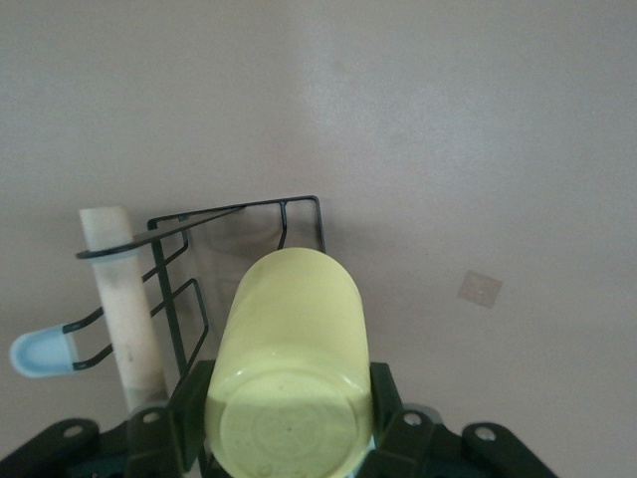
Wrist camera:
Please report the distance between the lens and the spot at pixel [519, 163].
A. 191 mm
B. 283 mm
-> B
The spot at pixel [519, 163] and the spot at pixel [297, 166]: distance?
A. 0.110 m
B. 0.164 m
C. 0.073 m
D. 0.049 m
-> B
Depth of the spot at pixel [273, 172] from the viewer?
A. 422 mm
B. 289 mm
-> B
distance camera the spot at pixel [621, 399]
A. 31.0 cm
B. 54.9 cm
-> A
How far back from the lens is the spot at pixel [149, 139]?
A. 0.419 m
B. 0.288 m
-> B
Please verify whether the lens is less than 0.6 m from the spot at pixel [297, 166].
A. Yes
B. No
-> A
